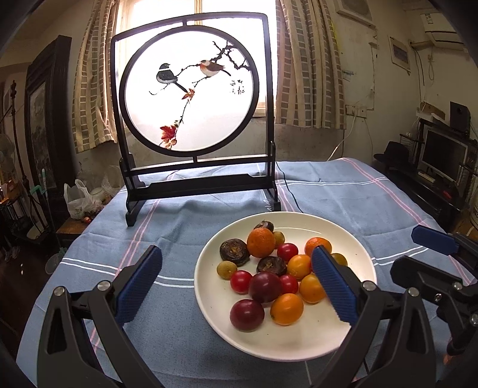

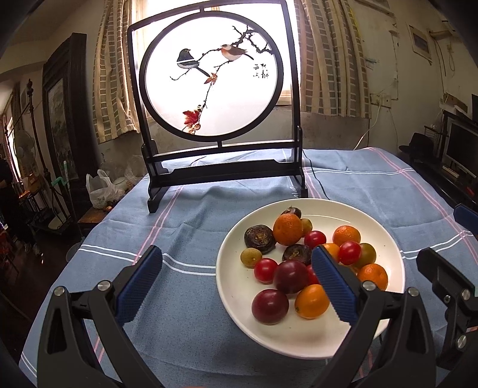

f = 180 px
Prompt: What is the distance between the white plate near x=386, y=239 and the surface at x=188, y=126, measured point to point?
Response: 16.5 in

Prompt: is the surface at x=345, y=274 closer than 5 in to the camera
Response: yes

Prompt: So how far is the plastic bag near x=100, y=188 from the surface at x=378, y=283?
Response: 51.3 in

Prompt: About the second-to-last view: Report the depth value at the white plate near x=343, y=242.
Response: 10.4 in

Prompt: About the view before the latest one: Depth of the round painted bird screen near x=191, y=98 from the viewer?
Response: 13.1 in

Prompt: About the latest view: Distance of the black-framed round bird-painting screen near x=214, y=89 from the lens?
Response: 12.8 in

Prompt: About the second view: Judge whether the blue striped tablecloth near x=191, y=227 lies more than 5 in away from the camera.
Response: yes

